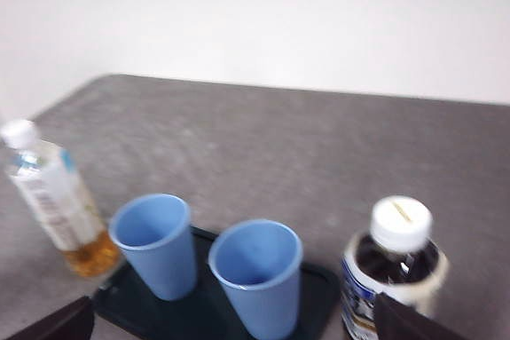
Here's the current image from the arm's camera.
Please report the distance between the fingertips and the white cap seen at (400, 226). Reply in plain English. The white cap seen at (400, 226) lies roughly 157 millimetres from the fingertips.
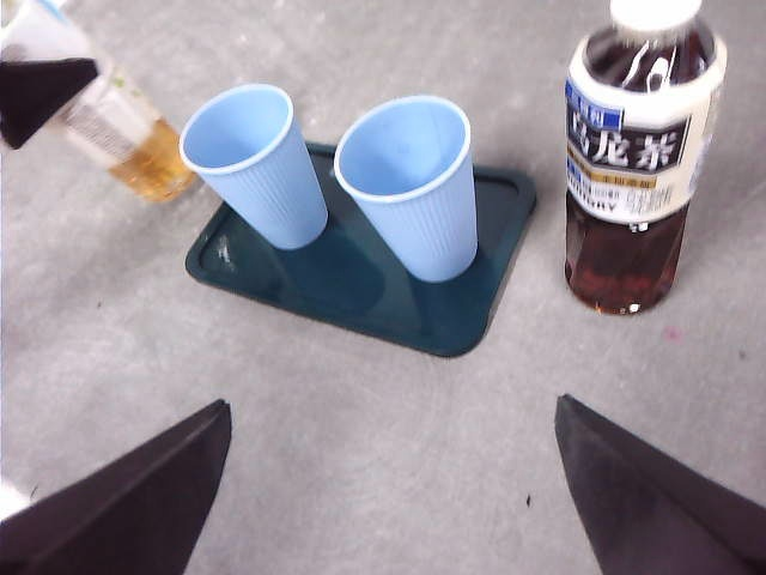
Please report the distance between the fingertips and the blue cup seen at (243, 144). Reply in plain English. The blue cup seen at (243, 144) lies roughly 341 millimetres from the fingertips.
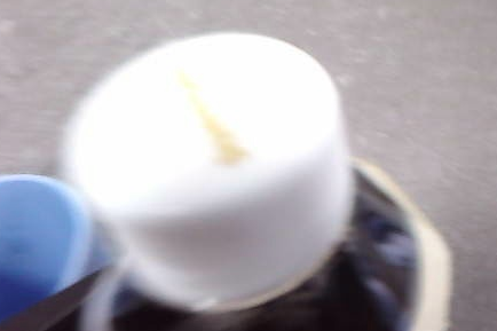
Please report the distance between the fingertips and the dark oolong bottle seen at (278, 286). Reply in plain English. The dark oolong bottle seen at (278, 286) lies roughly 45 millimetres from the fingertips.
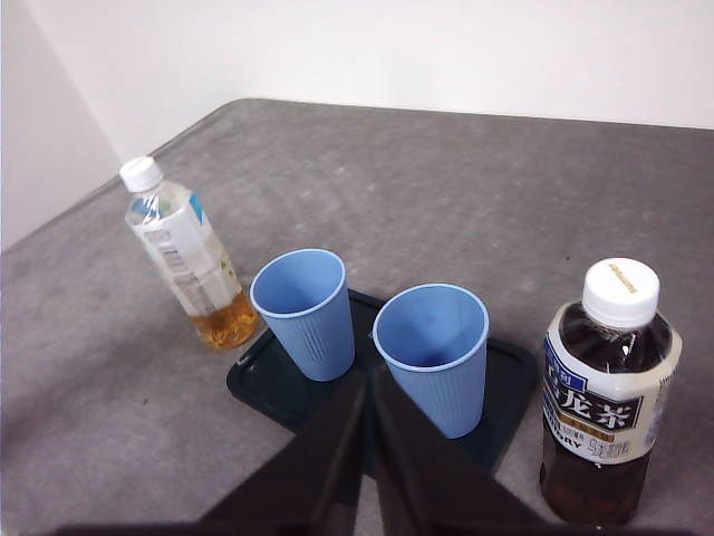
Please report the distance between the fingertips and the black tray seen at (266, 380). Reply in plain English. The black tray seen at (266, 380) lies roughly 389 millimetres from the fingertips.
